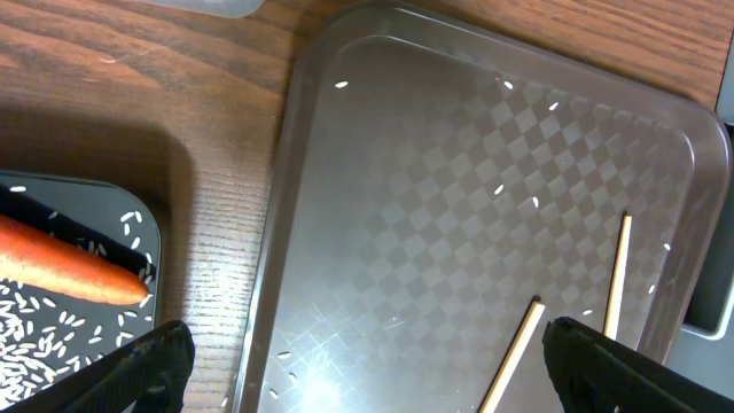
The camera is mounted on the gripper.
Prompt: In the tool frame, what is the left/right and up/down move toward the brown tray located at (473, 150)?
A. left 6 cm and up 0 cm
B. right 6 cm and up 0 cm
Response: B. right 6 cm and up 0 cm

Prompt: How far am I from the carrot located at (41, 262), measured at the fingertips?
A. 25 cm
B. 16 cm
C. 39 cm
D. 60 cm
Response: B. 16 cm

Prompt: Forward gap along the tool axis between gripper tips and the brown tray located at (473, 150)?
A. 14 cm
B. 7 cm
Response: A. 14 cm

